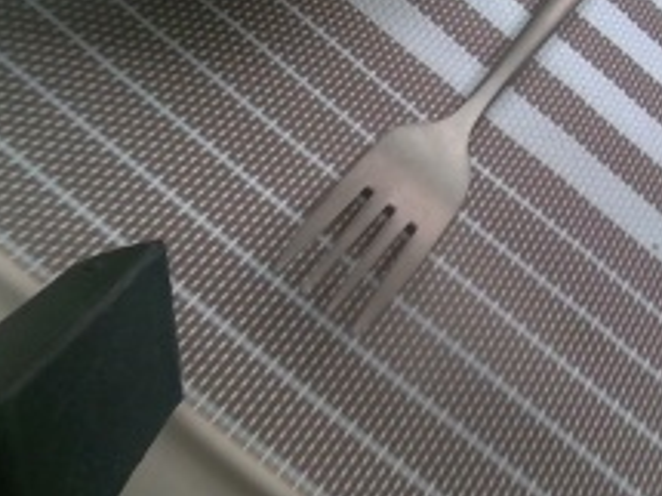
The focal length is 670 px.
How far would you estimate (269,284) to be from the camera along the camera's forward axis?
0.131 metres

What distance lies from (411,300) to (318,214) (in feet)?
0.084

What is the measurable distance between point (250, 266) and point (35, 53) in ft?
0.192

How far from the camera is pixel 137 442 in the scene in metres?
0.084

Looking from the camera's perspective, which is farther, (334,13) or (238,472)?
(334,13)

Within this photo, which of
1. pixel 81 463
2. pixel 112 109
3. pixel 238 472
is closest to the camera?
pixel 81 463

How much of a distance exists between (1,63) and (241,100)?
45mm

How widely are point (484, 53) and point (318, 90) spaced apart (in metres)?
0.044

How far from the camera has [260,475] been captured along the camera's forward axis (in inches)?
4.40

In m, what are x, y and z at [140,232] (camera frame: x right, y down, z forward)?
(-0.035, -0.003, 0.130)

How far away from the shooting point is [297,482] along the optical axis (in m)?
0.121

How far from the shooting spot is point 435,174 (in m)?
0.144

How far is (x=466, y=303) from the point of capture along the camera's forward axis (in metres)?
0.138

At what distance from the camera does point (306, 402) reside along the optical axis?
12.6 centimetres

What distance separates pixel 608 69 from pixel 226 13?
96mm

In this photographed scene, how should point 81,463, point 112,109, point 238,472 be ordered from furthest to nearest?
point 112,109 > point 238,472 > point 81,463

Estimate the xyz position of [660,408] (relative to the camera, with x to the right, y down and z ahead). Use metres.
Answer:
(0.073, 0.035, 0.140)

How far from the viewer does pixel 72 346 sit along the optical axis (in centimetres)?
6.9

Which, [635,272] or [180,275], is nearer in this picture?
[180,275]

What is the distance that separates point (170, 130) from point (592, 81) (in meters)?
0.103

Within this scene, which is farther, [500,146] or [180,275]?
[500,146]

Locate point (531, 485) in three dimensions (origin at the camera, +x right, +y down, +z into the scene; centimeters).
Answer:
(4.0, 4.7, 13.0)

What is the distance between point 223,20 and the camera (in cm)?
14.6
